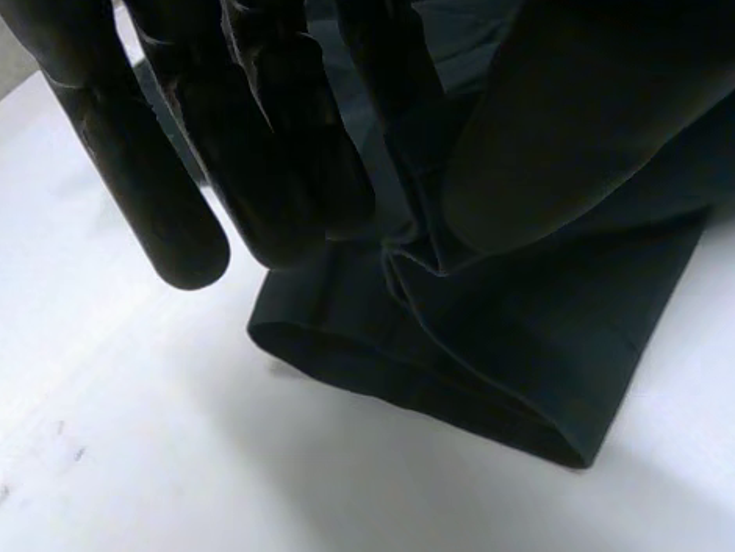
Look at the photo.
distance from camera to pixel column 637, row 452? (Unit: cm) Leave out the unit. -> 17.6
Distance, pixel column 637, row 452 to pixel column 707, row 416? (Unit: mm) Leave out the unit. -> 22
